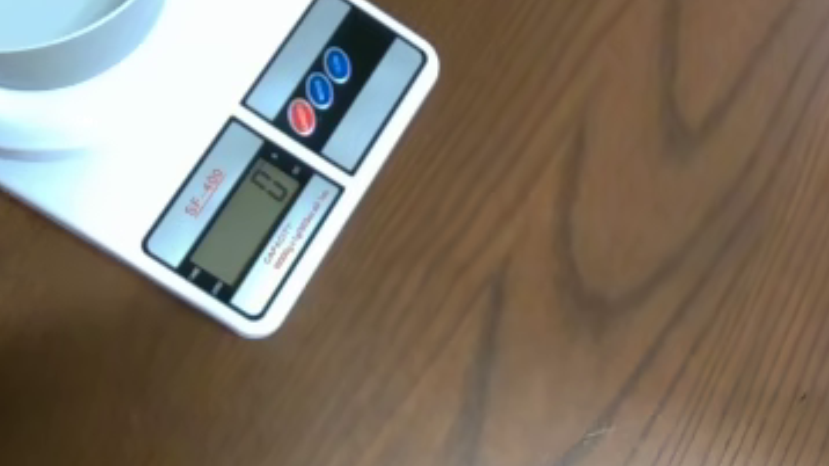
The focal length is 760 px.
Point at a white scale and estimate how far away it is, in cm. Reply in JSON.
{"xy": [207, 154], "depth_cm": 30.4}
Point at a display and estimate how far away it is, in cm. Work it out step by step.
Pixel: (258, 205)
Edge pixels: (211, 272), (279, 170)
Apparent size = sqrt((279 - 211)^2 + (272 - 170)^2) = 123 px
True size ≈ 5.1 cm
Distance = focal length * true size / apparent size = 760 * 5.1 / 123 = 31.5 cm
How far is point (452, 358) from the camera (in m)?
0.31
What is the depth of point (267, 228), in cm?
30.3
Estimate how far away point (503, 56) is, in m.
0.35
